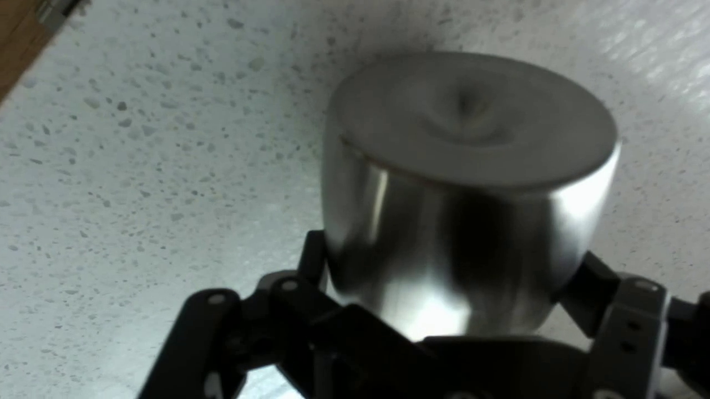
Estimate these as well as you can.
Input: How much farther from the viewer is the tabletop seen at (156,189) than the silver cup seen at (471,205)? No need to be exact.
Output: Just about 7 centimeters.
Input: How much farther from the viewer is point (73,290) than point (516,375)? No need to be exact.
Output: Just about 11 centimeters.
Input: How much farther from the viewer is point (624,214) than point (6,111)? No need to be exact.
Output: Just about 9 centimeters.
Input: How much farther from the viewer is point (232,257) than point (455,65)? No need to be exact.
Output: Just about 6 centimeters.
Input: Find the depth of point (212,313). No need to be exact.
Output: I'd estimate 10 centimeters.
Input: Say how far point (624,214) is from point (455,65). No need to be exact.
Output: Close to 15 centimeters.
